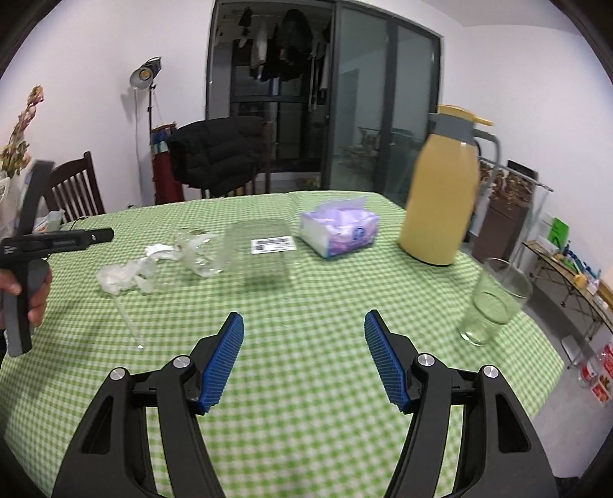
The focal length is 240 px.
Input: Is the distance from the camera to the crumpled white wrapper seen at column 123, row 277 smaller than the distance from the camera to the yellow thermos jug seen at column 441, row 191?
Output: Yes.
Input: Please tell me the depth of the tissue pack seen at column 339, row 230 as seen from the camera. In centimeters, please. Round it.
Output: It's roughly 40 cm from the lens.
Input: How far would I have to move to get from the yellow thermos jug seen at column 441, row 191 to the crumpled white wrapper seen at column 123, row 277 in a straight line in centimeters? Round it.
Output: Roughly 56 cm in a straight line.
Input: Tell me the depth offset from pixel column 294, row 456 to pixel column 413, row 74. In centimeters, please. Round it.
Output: Roughly 153 cm farther from the camera.
